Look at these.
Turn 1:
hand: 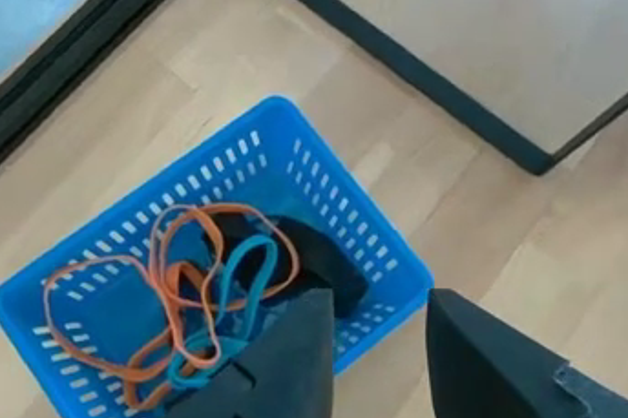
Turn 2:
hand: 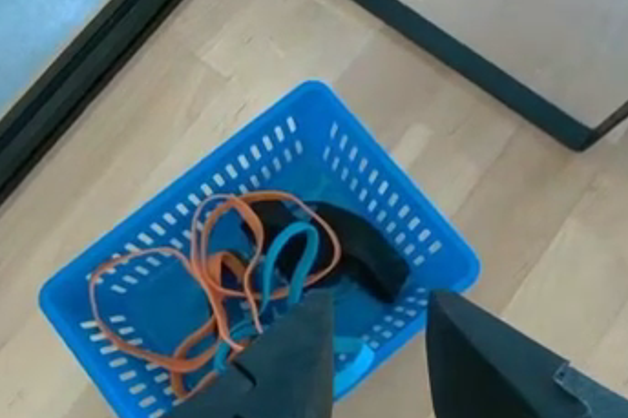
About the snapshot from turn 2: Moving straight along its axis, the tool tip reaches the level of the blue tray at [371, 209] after 0.176 m.
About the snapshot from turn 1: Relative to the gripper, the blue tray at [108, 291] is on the left.
